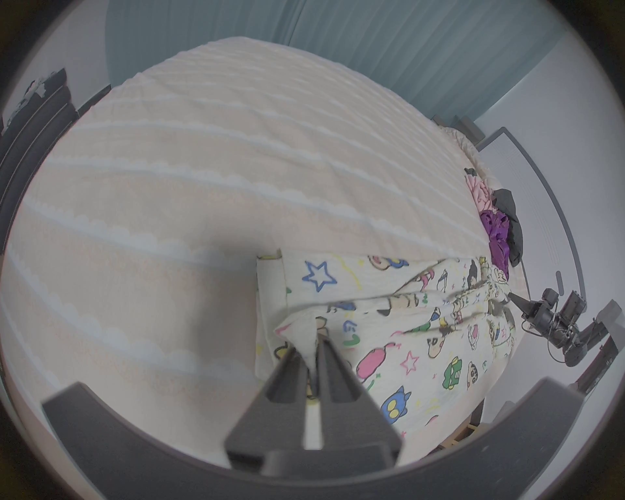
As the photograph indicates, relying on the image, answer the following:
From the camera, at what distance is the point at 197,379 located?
0.081m

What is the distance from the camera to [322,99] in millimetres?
285

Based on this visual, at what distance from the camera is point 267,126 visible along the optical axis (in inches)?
7.56

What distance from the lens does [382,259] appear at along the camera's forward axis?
0.148 m

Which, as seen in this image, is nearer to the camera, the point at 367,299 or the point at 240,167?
the point at 367,299

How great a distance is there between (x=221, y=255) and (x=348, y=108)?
0.405 metres

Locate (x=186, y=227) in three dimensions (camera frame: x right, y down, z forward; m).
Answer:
(-0.101, -0.019, 0.116)

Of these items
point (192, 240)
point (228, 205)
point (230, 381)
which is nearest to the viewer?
point (230, 381)

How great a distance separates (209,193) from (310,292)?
122 millimetres

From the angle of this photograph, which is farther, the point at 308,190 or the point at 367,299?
the point at 308,190

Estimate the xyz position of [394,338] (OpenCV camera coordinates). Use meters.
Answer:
(0.068, 0.073, 0.121)

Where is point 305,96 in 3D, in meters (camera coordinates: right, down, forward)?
(-0.012, -0.311, 0.268)

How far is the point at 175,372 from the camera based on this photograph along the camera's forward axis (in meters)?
0.077

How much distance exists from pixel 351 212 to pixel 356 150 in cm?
13.5

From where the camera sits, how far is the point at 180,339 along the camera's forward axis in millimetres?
88

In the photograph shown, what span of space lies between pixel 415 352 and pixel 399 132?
50.4cm

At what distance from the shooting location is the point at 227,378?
0.292 ft

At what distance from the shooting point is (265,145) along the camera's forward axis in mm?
176

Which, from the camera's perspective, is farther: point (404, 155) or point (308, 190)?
point (404, 155)

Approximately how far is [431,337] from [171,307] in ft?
0.775

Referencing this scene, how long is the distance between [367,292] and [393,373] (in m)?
0.082

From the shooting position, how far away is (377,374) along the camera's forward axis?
11.6cm

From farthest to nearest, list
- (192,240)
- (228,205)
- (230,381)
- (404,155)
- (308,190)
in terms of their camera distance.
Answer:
(404,155)
(308,190)
(228,205)
(192,240)
(230,381)
